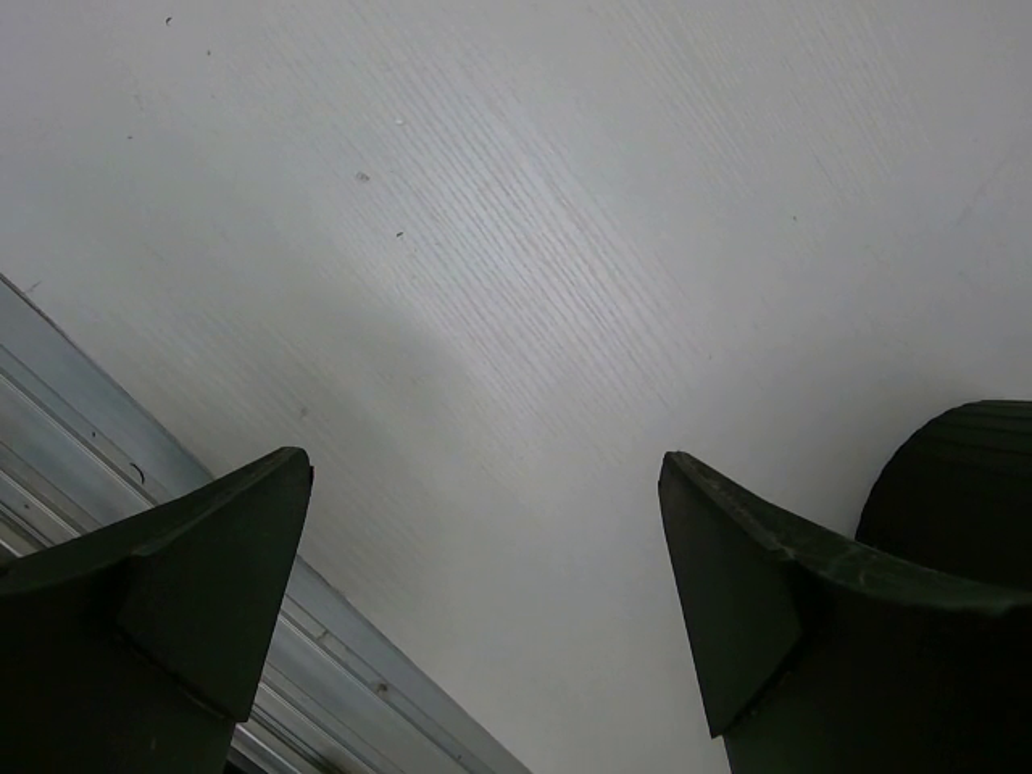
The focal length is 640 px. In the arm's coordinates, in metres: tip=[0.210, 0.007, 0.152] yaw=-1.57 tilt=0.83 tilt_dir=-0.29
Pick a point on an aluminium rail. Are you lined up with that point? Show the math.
Aluminium rail: pixel (95, 437)
Where the gripper would land if lowered vertically: (401, 400)
Offset right in the picture ≈ -0.125 m
Offset up in the picture ≈ -0.012 m
Picture right, in the arm's axes = (cos(yaw), sin(yaw)) = (cos(-1.57), sin(-1.57)) = (0.001, -1.000)
Picture up, in the arm's axes = (-sin(yaw), cos(yaw)) = (1.000, 0.001)
Move = offset right * picture right + offset up * picture up = -0.125 * (0.001, -1.000) + (-0.012) * (1.000, 0.001) = (-0.012, 0.125) m
Target = tip + move = (0.210, 0.007) + (-0.012, 0.125) = (0.198, 0.132) m
Distance to move = sqrt((-0.012)^2 + 0.125^2) = 0.126 m
Lined up (within 0.02 m)? 0.126 >= 0.02, so no
